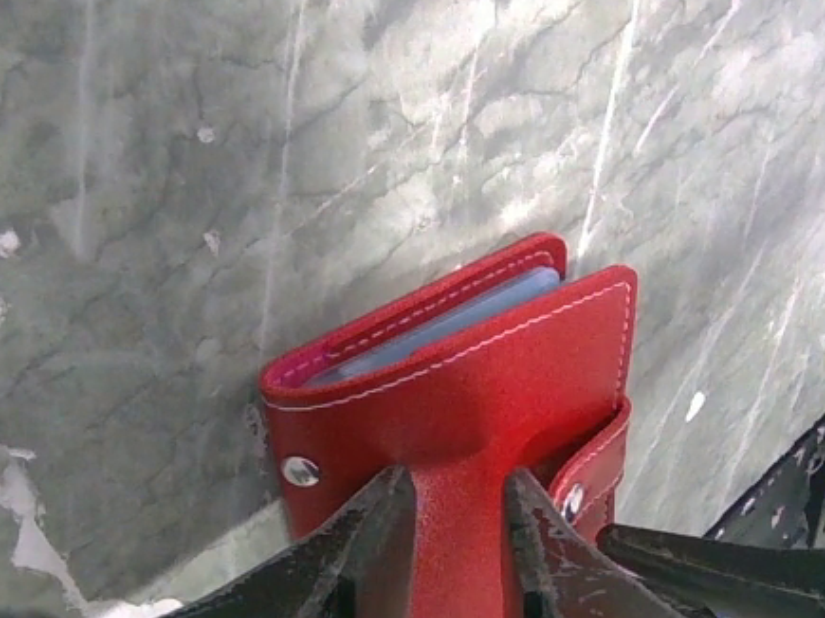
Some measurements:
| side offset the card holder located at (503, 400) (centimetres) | 0.9 right |
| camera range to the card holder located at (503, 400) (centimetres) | 15.5 |
